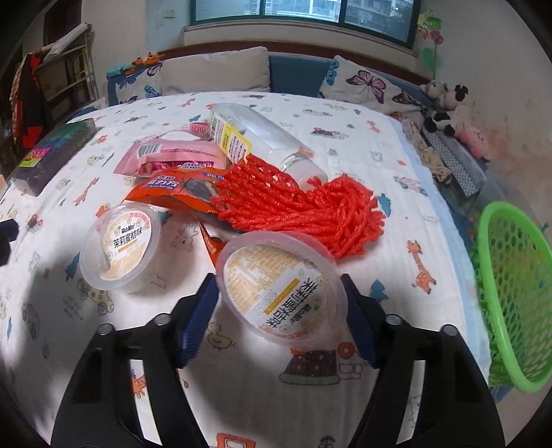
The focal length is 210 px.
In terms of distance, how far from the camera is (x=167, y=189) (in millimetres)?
124

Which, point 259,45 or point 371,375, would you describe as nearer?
point 371,375

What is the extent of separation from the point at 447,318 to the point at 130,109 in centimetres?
66.3

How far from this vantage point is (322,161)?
0.768 ft

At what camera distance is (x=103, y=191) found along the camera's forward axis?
185 mm

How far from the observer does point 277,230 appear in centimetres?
12.0

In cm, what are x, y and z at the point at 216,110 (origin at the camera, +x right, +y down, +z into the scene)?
(-6.9, -12.8, 21.0)

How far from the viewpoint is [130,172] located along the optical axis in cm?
17.4

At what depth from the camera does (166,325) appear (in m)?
0.068

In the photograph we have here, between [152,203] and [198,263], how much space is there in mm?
53

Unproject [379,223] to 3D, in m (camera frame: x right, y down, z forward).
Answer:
(0.069, 0.001, 0.133)

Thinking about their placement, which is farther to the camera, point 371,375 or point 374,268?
point 374,268

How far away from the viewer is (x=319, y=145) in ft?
0.847

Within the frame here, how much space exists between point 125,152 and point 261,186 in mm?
258

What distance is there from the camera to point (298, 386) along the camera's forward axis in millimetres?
93

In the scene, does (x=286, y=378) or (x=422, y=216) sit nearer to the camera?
(x=286, y=378)

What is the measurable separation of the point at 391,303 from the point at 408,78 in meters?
1.589
